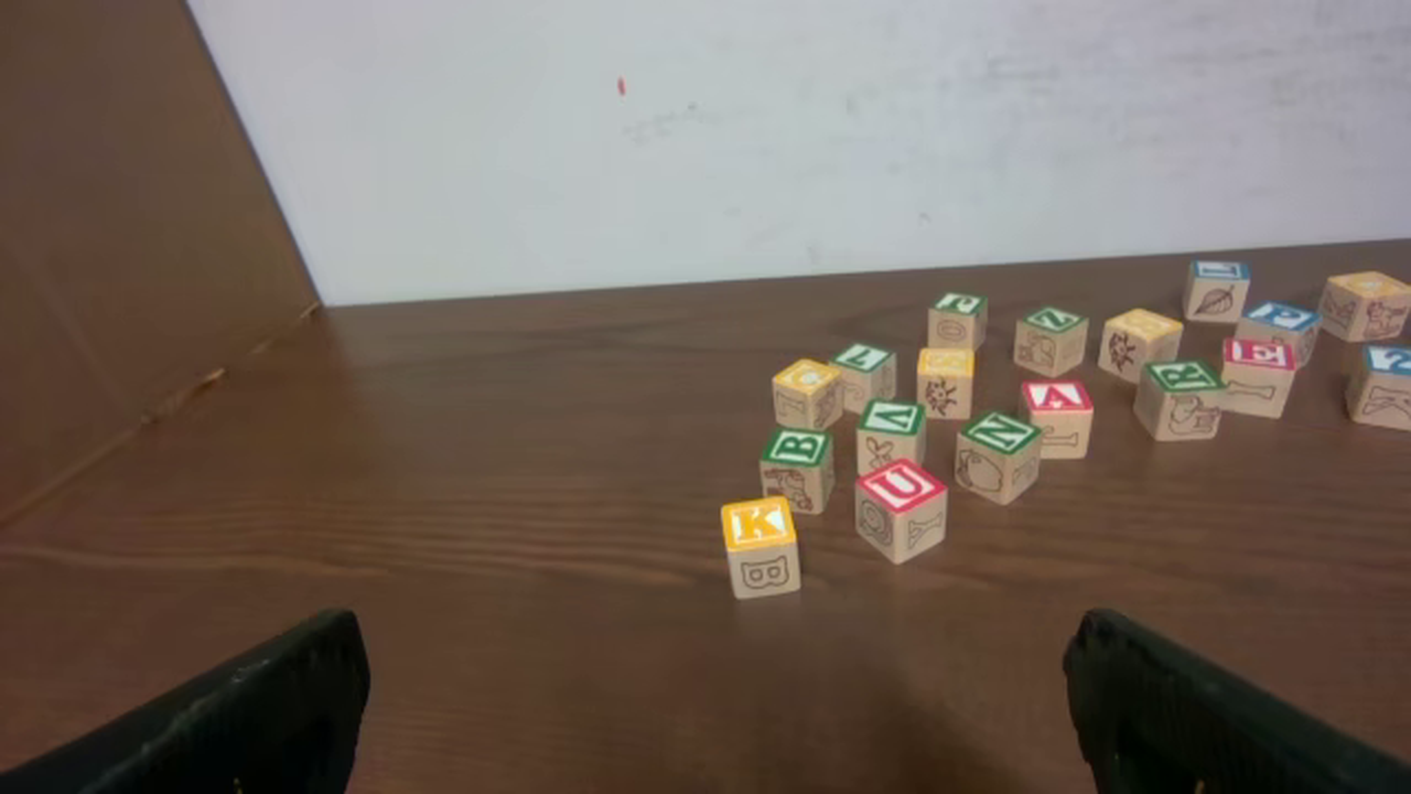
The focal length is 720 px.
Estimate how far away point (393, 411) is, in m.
0.506
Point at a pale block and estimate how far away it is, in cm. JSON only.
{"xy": [1178, 387], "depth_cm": 35.4}
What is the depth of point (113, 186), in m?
0.520
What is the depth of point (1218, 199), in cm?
53.2
